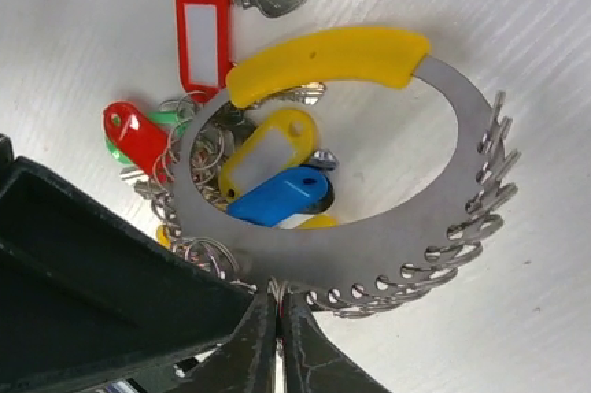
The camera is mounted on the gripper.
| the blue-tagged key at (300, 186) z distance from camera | 20 cm |
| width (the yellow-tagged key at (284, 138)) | 2 cm |
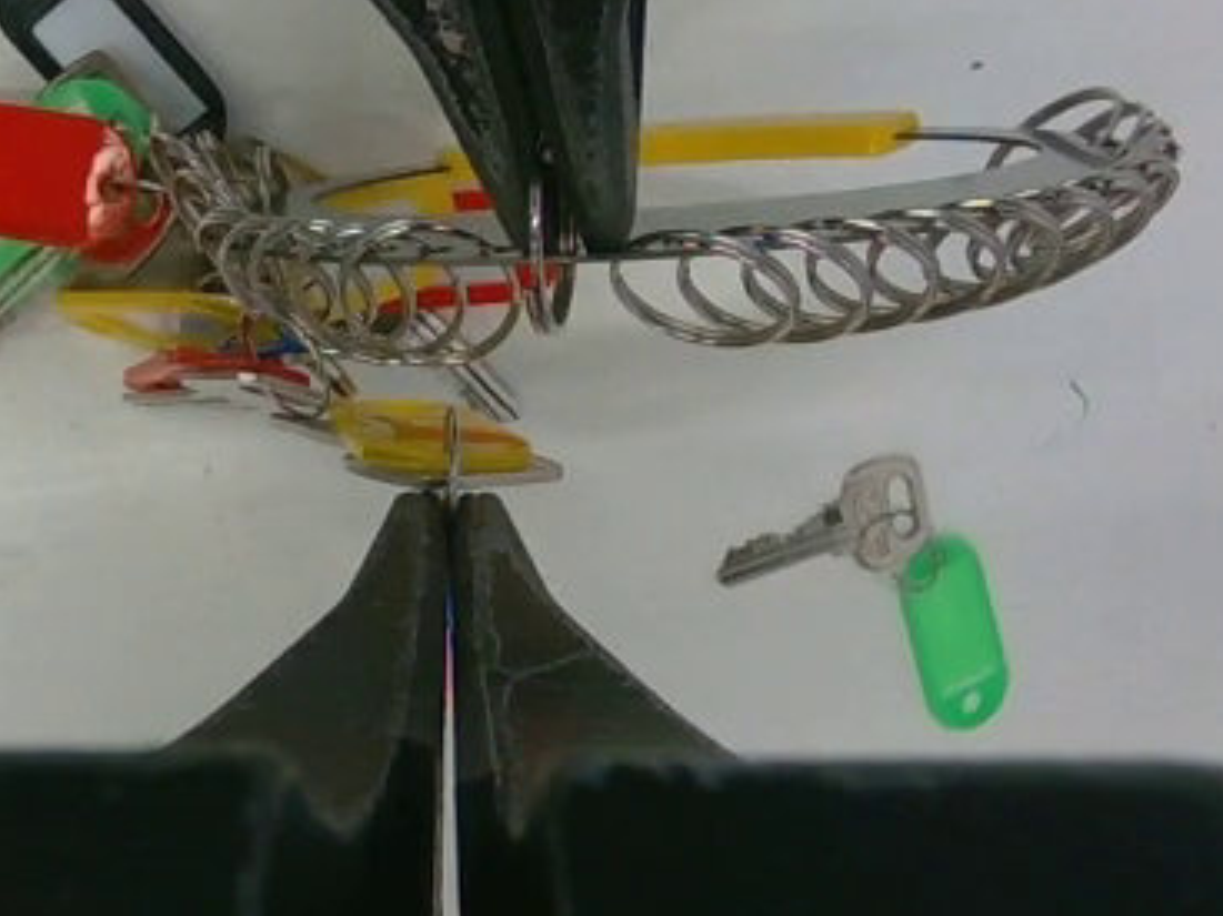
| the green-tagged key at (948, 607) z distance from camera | 29 cm |
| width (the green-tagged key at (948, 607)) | 2 cm |
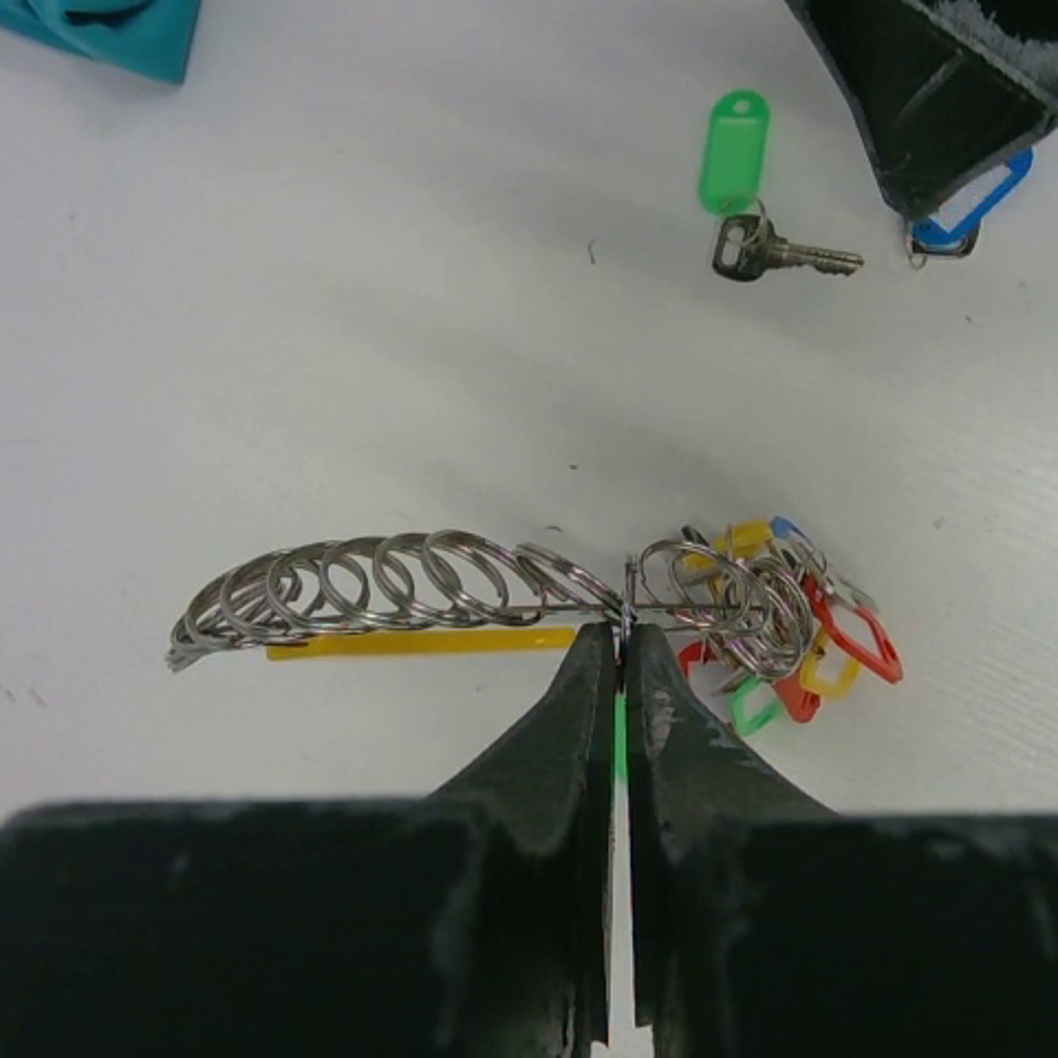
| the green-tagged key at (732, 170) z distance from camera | 31 cm |
